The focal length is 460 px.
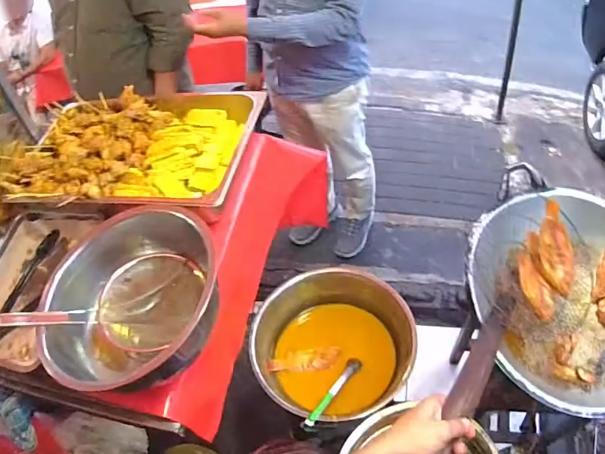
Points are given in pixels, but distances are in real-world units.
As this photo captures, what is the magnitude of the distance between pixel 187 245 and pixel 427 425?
1.671ft

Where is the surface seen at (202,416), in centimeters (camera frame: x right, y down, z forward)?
(-16.5, 30.9, 69.9)

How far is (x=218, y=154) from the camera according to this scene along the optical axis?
0.91 metres

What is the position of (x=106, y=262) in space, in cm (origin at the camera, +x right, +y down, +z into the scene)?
(-33.8, 5.4, 74.3)

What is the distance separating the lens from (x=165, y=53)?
4.104 ft

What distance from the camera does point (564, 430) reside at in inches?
49.58

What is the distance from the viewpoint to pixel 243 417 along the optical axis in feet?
4.66

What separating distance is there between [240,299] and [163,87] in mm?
778

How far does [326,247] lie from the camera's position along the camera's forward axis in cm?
191.9

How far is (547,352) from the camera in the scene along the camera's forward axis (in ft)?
2.65

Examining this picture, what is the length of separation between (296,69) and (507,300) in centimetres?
88.9

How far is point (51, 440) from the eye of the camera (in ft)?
2.92

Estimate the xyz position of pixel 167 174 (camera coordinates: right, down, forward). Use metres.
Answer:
(-0.252, -0.103, 0.839)

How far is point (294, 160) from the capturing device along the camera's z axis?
1021 millimetres

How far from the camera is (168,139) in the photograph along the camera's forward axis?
0.88m
